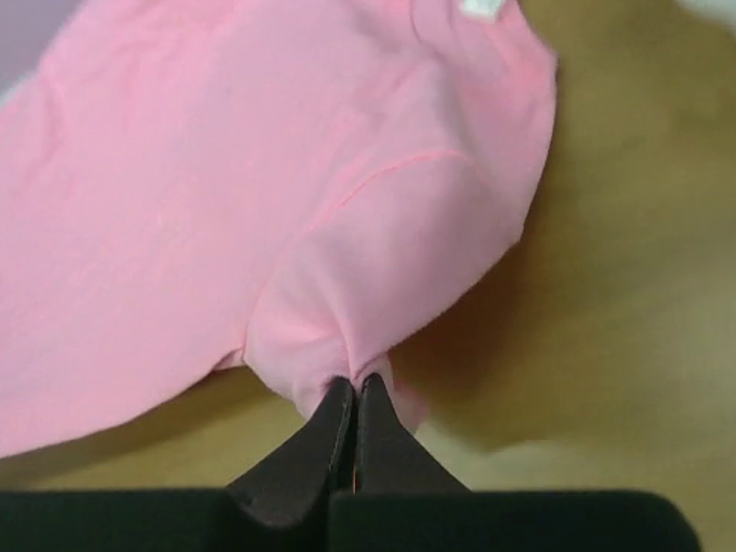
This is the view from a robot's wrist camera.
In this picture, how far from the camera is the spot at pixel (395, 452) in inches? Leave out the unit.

3.7

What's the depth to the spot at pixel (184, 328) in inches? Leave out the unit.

15.8

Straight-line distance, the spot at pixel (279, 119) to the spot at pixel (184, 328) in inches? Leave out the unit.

6.0

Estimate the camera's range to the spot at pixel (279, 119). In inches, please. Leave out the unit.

15.8

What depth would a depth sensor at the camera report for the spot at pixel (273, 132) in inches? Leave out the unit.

15.9

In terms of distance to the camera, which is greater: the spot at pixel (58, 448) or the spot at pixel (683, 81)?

spot at pixel (58, 448)

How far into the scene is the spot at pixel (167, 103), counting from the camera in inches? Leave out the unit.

18.6

